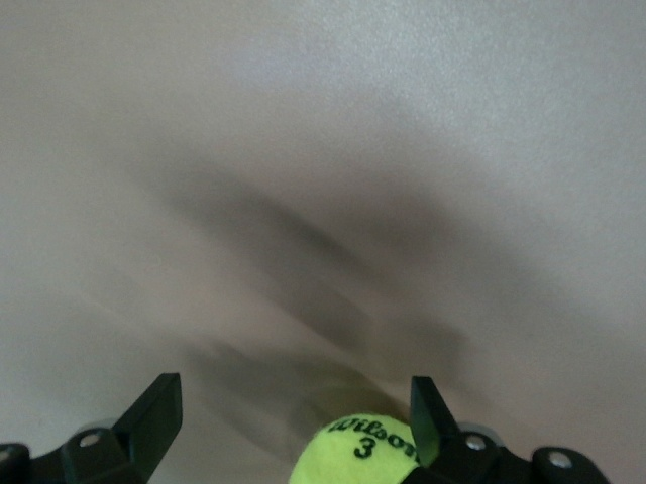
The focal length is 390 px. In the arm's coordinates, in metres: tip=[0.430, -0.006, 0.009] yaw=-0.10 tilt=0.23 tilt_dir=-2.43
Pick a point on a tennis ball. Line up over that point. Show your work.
Tennis ball: at (355, 456)
Where the gripper would land: (305, 370)
Gap right in the image ≈ 0.025 m
Gap up in the image ≈ -0.016 m
Image right, in the arm's axes = (cos(yaw), sin(yaw)) = (cos(-0.10), sin(-0.10)) = (0.995, -0.100)
Image up, in the arm's axes = (-sin(yaw), cos(yaw)) = (0.100, 0.995)
Move = gap right × image right + gap up × image up = 0.025 × (0.995, -0.100) + (-0.016) × (0.100, 0.995) = (0.023, -0.018) m
New position = tip + move = (0.430, -0.006) + (0.023, -0.018) = (0.453, -0.024) m
Distance to move = √(0.023² + (-0.018)²) = 0.029 m
Lined up already (within 0.02 m)? 0.029 ≥ 0.02, so no
